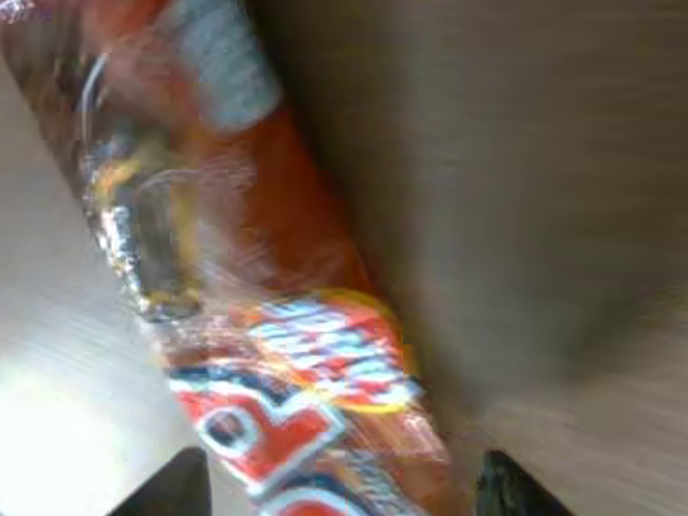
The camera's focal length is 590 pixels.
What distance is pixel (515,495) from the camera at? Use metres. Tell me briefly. The camera is separated from pixel (515,495) by 0.076 m.
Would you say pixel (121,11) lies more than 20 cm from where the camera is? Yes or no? no
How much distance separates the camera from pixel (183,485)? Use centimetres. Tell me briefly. Pixel (183,485) lies at roughly 8.0 cm from the camera.
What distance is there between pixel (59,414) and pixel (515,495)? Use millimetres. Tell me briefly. The distance of pixel (59,414) from pixel (515,495) is about 234 mm.
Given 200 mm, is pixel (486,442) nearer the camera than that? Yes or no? yes
